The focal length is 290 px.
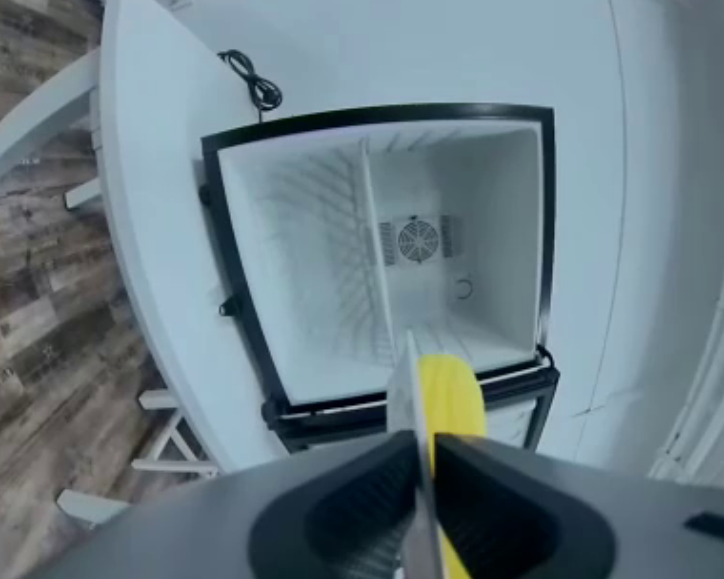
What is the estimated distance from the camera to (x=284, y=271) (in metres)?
0.512

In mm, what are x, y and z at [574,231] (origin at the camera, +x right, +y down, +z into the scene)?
(882, -257, 986)

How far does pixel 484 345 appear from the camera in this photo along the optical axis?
0.475 m

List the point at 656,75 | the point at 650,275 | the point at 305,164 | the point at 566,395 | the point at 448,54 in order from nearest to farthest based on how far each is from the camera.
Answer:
the point at 305,164 < the point at 448,54 < the point at 656,75 < the point at 650,275 < the point at 566,395

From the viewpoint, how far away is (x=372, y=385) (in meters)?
0.445

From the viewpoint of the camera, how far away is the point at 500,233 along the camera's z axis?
1.529ft

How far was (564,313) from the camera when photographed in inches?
44.48

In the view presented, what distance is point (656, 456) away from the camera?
1.250 metres

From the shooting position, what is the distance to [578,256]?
40.52 inches

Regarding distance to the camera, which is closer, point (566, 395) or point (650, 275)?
point (650, 275)

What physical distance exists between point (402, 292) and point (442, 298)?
91 mm

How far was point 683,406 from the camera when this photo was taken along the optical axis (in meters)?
1.067

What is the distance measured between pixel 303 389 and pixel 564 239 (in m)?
1.151

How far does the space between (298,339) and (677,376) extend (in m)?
2.463

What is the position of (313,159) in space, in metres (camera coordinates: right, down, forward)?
(-0.085, -0.214, 0.460)

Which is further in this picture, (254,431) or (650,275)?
(650,275)

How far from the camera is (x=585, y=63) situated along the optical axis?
2.381 feet

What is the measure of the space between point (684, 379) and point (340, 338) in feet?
7.656

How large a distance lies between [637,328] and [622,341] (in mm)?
129

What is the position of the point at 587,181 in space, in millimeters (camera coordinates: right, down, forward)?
(909, -464, 913)

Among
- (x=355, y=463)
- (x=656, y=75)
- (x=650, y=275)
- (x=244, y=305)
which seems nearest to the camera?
(x=355, y=463)

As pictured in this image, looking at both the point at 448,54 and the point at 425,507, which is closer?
the point at 425,507

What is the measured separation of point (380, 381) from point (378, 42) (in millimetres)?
757
